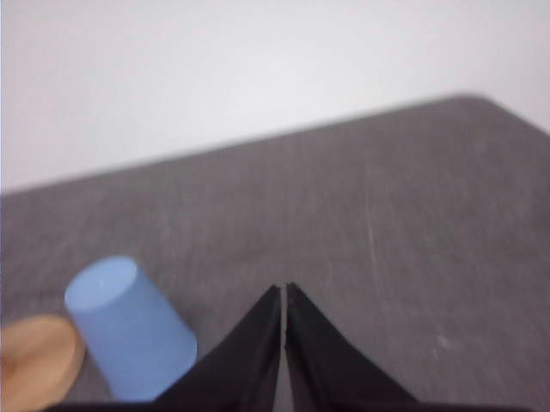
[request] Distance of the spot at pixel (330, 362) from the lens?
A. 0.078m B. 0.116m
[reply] A.
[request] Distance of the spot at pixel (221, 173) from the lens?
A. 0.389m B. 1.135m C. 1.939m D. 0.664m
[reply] D.
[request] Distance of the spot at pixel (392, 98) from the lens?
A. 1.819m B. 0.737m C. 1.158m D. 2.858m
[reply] B.
